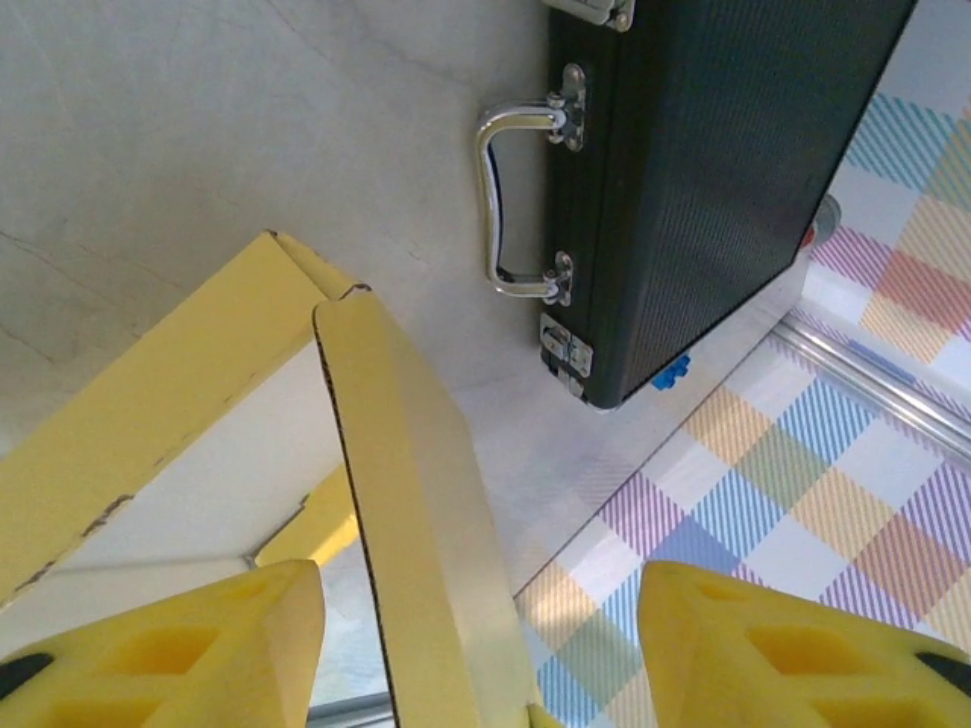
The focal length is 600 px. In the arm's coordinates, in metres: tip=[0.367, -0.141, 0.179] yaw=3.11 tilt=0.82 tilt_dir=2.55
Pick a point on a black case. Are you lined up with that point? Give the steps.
Black case: pixel (725, 105)
Spot straight below the gripper: (109, 183)
Gap right in the image ~ 0.206 m
Gap up in the image ~ -0.017 m (measured in the arm's xy plane; from this camera angle, the point appears above the landing spot)
Image right, in the arm's axes = (cos(yaw), sin(yaw)) = (cos(3.11), sin(3.11)) = (-1.000, 0.032)
Image up, in the arm's axes = (-sin(yaw), cos(yaw)) = (-0.032, -1.000)
Move = gap right * image right + gap up * image up = 0.206 * (-1.000, 0.032) + (-0.017) * (-0.032, -1.000) = (-0.205, 0.024) m
Target = tip + move = (0.367, -0.141) + (-0.205, 0.024) = (0.162, -0.117) m
Distance to move = sqrt((-0.205)**2 + 0.024**2) = 0.206 m
Lined up (within 0.02 m)? 0.206 >= 0.02, so no
